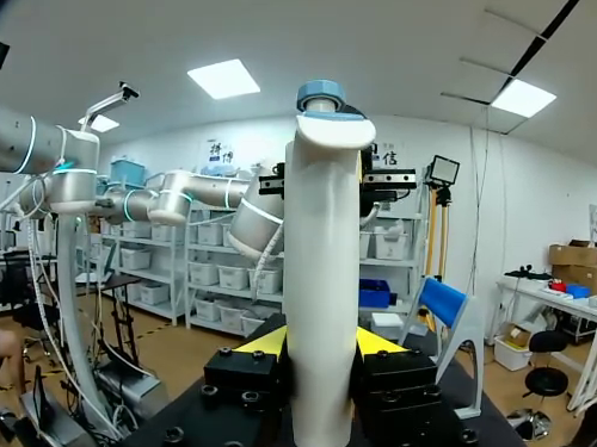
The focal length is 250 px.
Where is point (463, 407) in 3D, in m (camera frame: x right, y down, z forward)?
(0.348, 0.396, 0.344)

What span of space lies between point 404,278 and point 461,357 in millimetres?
1072

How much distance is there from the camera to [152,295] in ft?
8.866

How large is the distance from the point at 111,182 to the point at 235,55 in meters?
2.404

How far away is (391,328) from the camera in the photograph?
800 mm

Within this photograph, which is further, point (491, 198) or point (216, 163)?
point (216, 163)

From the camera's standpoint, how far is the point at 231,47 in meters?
1.692

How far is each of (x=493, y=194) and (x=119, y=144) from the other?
5.965 meters

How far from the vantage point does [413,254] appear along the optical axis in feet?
7.848

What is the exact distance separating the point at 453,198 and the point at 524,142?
5.122ft

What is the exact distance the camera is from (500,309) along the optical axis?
2.073 m

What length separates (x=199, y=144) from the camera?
321.1 centimetres

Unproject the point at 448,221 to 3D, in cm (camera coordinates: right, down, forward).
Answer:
(162.7, -4.6, 240.4)

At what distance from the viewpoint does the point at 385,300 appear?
6.508 ft

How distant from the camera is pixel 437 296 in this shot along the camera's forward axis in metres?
0.489

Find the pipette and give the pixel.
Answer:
(320, 283)

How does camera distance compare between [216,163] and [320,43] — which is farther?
[216,163]
